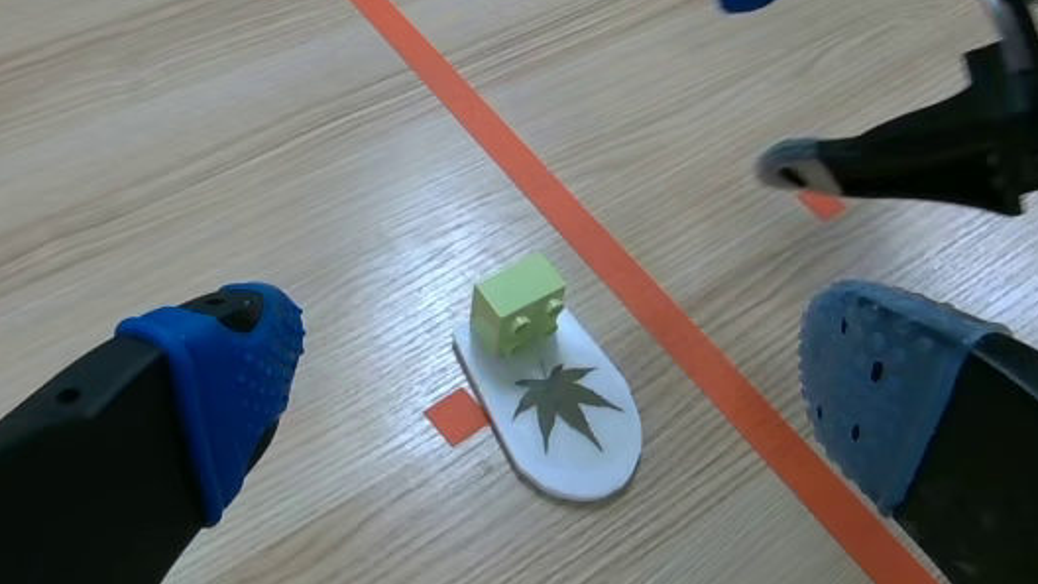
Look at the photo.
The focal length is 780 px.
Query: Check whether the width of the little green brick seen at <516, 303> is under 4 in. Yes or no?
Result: Yes
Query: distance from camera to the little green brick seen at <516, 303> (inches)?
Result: The photo places the little green brick seen at <516, 303> at a depth of 11.5 in.
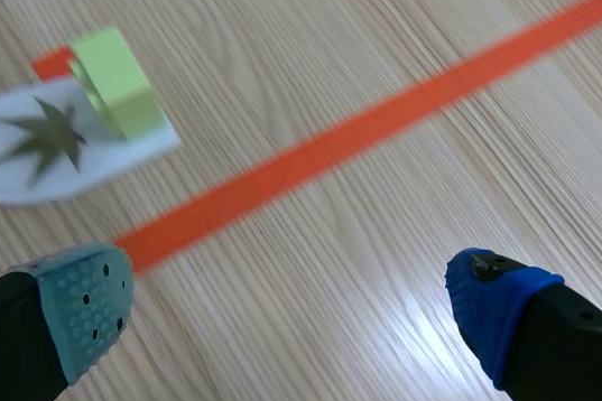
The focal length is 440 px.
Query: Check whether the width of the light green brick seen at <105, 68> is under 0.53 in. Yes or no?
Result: No
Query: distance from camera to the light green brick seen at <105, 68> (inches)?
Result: The photo places the light green brick seen at <105, 68> at a depth of 7.0 in.
